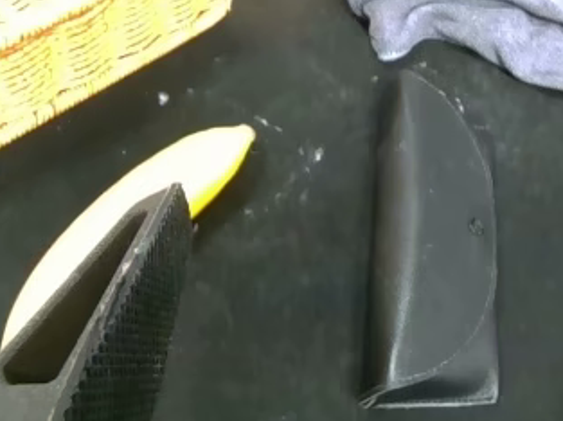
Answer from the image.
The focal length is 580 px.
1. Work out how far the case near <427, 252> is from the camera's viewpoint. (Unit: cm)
around 27.9cm
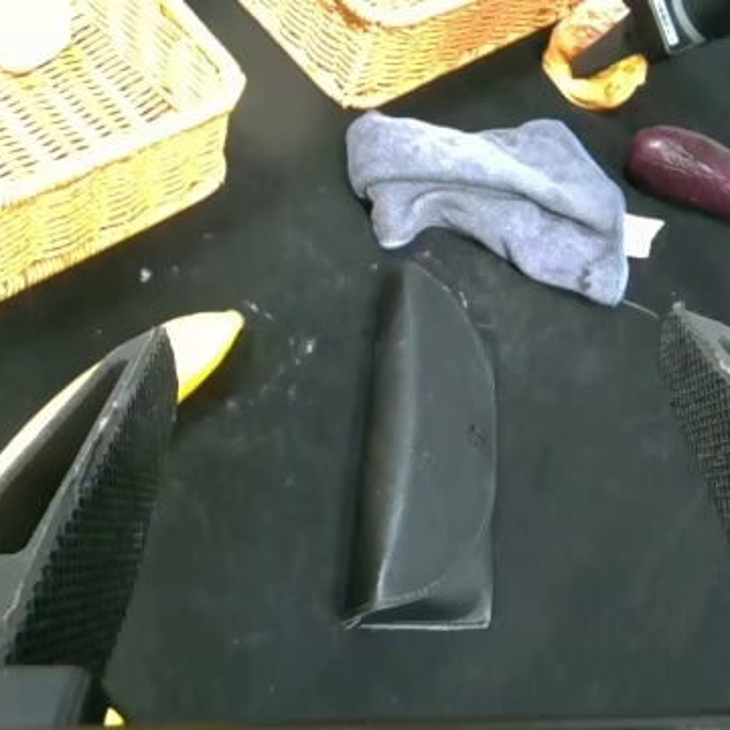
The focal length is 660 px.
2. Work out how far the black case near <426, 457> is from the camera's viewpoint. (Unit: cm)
around 29.5cm
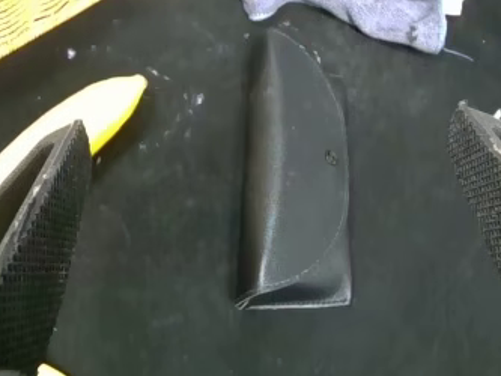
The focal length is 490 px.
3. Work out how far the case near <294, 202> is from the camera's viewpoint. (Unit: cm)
around 27.5cm
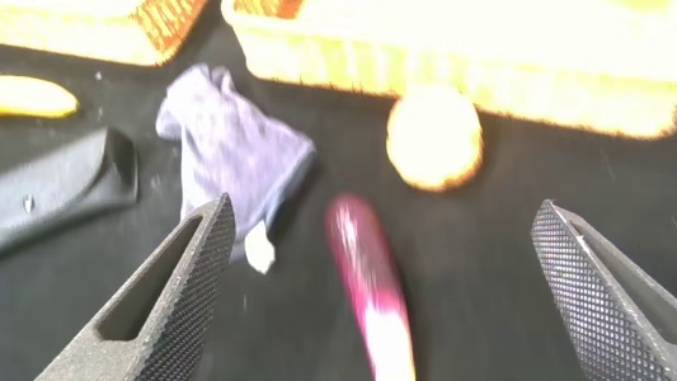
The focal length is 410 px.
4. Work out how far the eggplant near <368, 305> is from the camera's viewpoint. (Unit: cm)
around 27.9cm
